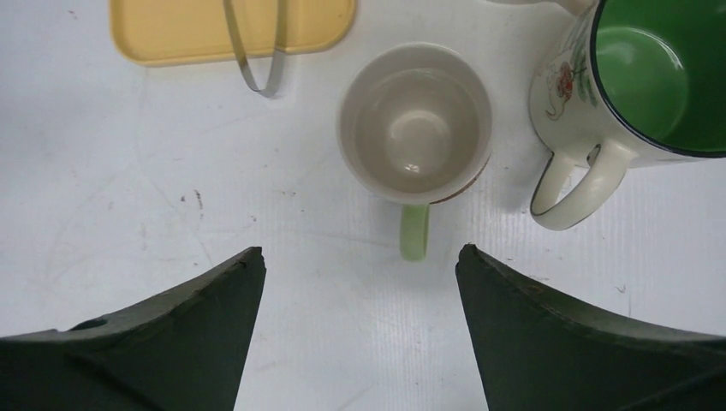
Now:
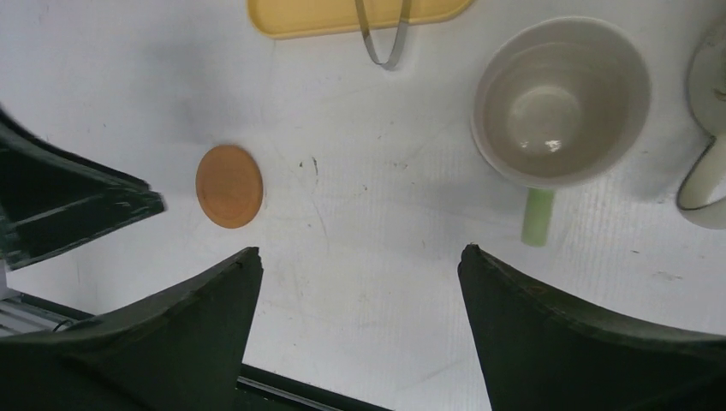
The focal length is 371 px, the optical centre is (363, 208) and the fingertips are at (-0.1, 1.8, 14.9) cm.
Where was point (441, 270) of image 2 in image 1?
[339, 298]
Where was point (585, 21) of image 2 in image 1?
[428, 47]
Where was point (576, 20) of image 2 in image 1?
[421, 45]
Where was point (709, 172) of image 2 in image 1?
[552, 181]
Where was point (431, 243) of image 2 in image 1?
[325, 271]
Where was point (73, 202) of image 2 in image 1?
out of view
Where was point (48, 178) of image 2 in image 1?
out of view
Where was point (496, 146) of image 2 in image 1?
[371, 168]
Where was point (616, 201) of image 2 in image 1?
[488, 214]
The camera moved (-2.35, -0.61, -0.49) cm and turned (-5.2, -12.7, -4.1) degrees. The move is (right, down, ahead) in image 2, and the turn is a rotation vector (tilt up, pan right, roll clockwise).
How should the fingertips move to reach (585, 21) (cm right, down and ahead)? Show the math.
Same point in image 1: (428, 47)
Lens distortion: small
With the camera's turn undone = (428, 47) rotated by (5.2, 12.7, 4.1) degrees = (538, 0)
Shift in x = 538 − 585 = -47 px
Pixels from centre = 538 − 363 = 175 px
Depth = (focal length × move right − pixels from centre × move ahead) / shift = (371 × (-2.35) − 175 × (-0.49)) / (-47) = (-871.85 − (-85.75)) / (-47) = -786.1 / (-47) = 16.7 cm
Right of the camera = (x − centre x) × depth / focal length = (585 − 363) × 16.7 / 371 = 10.0 cm
Down from the camera = (y − centre y) × depth / focal length = (21 − 208) × 16.7 / 371 = -8.4 cm
From the fingertips = (right, down, depth) − fingertips = (10.0, -8.4, 16.7) − (-0.1, 1.8, 14.9) = (10.1, -10.2, 1.8) cm
Between the fingers? no
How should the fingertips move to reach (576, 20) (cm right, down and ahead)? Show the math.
Same point in image 1: (421, 45)
Lens distortion: small
With the camera's turn undone = (421, 45) rotated by (5.2, 12.7, 4.1) degrees = (529, -2)
Shift in x = 529 − 576 = -47 px
Pixels from centre = 529 − 363 = 166 px
Depth = (focal length × move right − pixels from centre × move ahead) / shift = (371 × (-2.35) − 166 × (-0.49)) / (-47) = (-871.85 − (-81.34)) / (-47) = -790.51 / (-47) = 16.8 cm
Right of the camera ≈ 9.8 cm
Down from the camera ≈ -8.7 cm
From the fingertips = (right, down, depth) − fingertips = (9.8, -8.7, 16.8) − (-0.1, 1.8, 14.9) = (9.9, -10.5, 1.9) cm
Between the fingers? no
